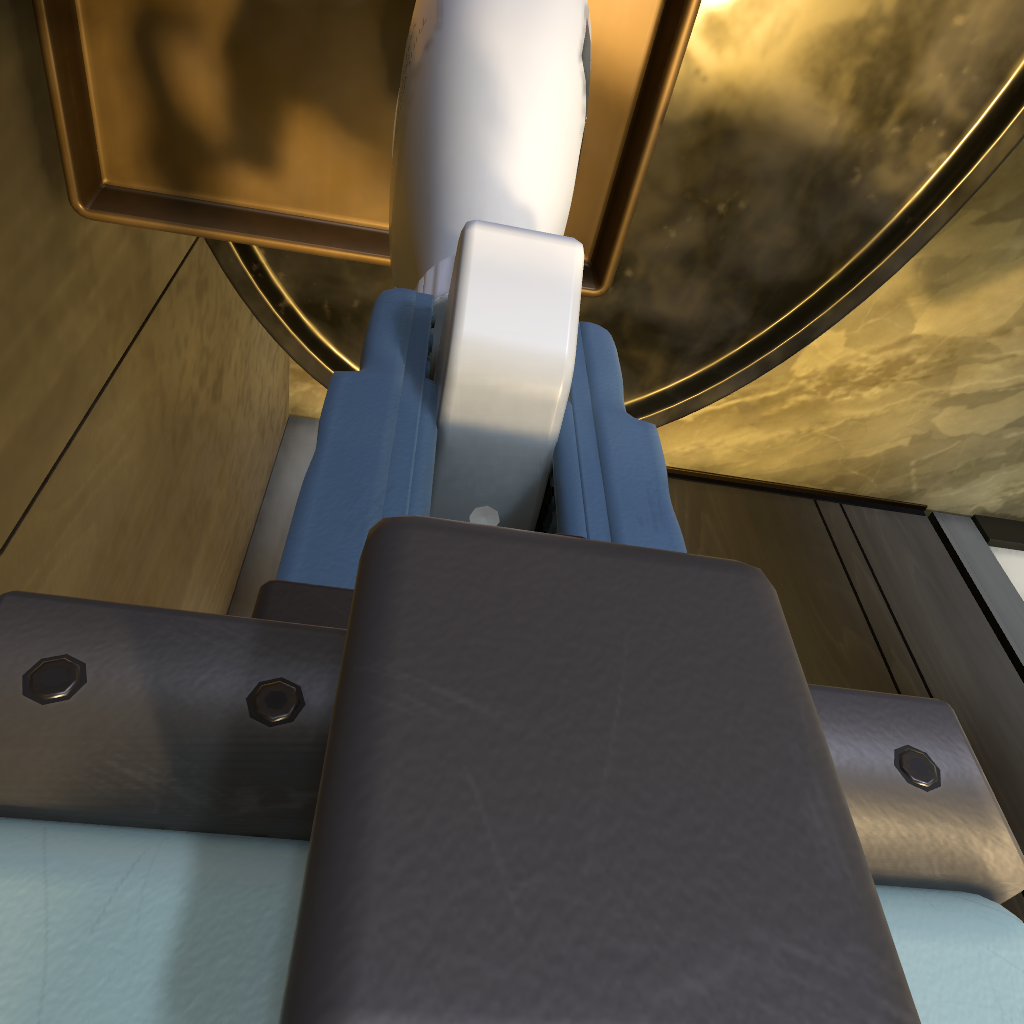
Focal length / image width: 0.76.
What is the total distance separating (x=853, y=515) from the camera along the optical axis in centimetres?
128.6

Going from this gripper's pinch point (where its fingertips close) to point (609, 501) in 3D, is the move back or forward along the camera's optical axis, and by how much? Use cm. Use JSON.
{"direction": "back", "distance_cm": 4.5}

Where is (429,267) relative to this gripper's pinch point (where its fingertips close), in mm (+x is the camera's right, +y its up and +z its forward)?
(-13, 25, 16)

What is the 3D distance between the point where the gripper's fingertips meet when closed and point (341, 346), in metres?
0.317

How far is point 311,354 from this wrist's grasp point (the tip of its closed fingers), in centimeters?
31.3

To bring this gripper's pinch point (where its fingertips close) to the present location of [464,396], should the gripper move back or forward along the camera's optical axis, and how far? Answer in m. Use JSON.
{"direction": "back", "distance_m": 0.040}

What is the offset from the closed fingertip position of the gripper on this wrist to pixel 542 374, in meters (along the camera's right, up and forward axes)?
(0.010, -0.008, -0.041)

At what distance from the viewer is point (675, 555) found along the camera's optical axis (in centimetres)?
5.9

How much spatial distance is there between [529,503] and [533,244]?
39 millimetres

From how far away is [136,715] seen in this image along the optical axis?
0.064 meters

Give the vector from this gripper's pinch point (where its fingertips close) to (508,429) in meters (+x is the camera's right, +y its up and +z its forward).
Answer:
(0.005, -0.016, -0.037)

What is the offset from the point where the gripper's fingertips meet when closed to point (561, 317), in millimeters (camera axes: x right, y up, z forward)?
(12, 0, -40)

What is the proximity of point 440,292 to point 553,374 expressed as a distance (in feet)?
0.157

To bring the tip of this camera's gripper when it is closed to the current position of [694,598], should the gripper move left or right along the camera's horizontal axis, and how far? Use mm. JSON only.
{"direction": "right", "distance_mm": 18}

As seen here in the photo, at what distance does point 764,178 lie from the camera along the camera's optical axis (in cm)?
39.0

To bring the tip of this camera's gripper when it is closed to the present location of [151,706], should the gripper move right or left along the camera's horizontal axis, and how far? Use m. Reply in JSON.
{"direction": "left", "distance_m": 0.024}

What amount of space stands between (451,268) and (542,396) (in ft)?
0.183

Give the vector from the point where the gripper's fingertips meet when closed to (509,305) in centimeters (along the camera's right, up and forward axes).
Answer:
(0.5, 0.2, -4.1)

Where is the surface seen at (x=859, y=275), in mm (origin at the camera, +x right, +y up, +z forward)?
(184, 126, 418)

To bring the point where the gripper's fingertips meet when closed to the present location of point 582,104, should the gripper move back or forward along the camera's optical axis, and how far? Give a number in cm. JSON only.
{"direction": "forward", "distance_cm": 4.6}
